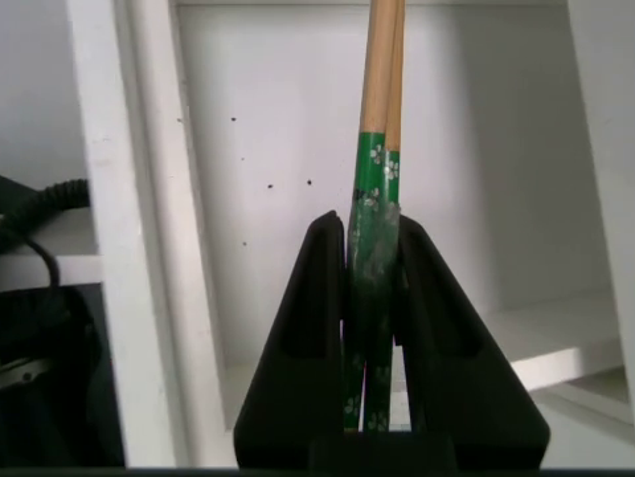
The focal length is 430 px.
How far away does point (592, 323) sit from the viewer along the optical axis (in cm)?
28.3

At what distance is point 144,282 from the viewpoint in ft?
0.579

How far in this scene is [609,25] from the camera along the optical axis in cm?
18.7

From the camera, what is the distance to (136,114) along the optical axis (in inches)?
7.48

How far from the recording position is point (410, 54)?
37.6cm

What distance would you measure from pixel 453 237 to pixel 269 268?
6.35 inches

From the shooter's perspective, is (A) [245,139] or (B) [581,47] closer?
(B) [581,47]

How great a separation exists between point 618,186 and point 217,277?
272 mm

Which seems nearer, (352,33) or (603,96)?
(603,96)

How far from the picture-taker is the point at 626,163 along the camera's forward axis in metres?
0.189

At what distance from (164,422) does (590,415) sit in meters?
0.224

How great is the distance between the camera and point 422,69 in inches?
14.90

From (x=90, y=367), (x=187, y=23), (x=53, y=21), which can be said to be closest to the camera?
(x=187, y=23)

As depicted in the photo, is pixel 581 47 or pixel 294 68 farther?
pixel 294 68

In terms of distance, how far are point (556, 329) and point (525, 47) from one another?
0.858 ft

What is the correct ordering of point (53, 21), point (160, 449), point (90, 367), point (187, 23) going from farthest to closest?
point (53, 21), point (90, 367), point (187, 23), point (160, 449)

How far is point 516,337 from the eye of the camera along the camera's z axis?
0.932ft

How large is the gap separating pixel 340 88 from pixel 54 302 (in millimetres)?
359

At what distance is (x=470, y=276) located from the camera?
0.374 m

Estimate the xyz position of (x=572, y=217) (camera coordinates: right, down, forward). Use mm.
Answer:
(236, -19, 390)

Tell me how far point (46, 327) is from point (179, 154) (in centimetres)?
35.6

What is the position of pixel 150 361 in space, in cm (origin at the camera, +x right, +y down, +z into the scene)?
(-6.7, 4.9, 17.6)

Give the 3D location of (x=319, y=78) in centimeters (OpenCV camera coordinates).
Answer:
(0.1, -13.4, 36.3)
